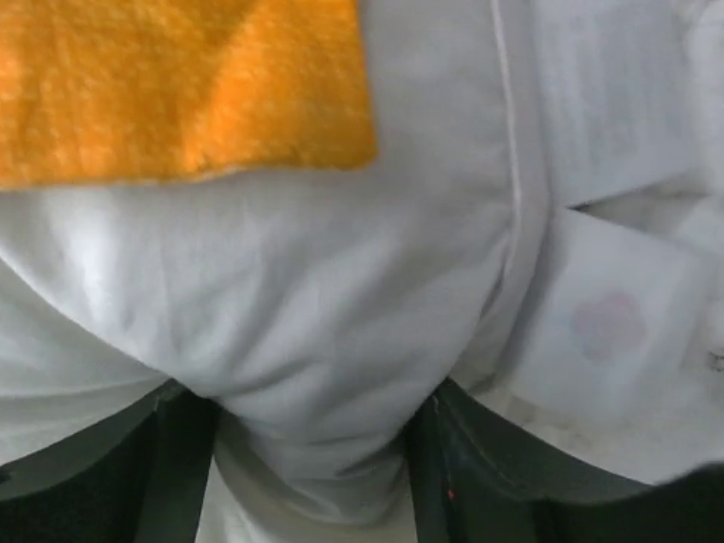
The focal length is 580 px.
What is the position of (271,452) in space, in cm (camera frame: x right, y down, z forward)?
(-1.9, 3.9, 12.1)

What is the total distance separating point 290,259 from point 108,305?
34mm

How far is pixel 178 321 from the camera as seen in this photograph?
4.06 inches

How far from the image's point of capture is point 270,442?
11.9 centimetres

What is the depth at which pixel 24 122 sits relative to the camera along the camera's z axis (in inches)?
3.83

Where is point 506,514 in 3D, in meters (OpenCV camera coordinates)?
(0.016, 0.028, 0.065)

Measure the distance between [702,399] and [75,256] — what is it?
19.8 centimetres

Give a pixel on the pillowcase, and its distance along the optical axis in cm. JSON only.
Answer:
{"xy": [114, 56], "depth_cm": 10.0}

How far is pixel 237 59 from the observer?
0.102m

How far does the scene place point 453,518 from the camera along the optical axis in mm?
93

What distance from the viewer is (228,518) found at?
13.7 centimetres

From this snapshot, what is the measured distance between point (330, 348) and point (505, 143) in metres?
0.059

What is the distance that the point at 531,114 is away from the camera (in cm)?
13.3

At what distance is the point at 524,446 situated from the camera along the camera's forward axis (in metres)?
0.087

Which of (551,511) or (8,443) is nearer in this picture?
(551,511)

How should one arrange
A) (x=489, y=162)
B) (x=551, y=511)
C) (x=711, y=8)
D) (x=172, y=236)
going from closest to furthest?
(x=551, y=511), (x=172, y=236), (x=489, y=162), (x=711, y=8)

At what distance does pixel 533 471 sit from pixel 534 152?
0.080 m

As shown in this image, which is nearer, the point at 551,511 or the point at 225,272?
the point at 551,511
